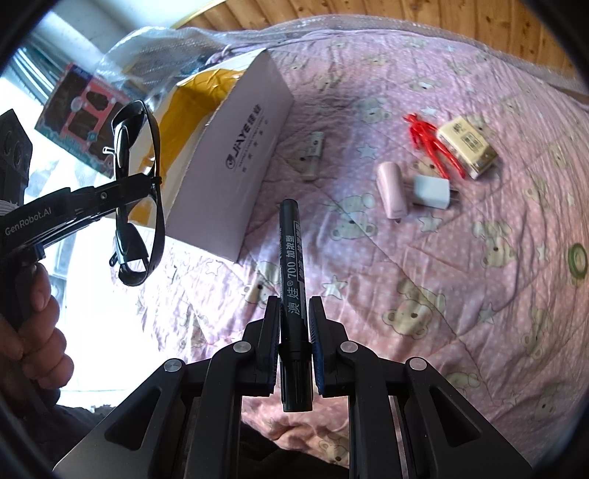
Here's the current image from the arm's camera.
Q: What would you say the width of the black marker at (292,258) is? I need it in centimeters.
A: Roughly 1.3 centimeters.
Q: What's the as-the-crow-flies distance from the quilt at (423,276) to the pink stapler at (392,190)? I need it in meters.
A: Roughly 0.094 meters.
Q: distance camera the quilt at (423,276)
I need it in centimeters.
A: I'd say 20.3 centimeters.
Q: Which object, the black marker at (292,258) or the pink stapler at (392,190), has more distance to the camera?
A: The farther one is the pink stapler.
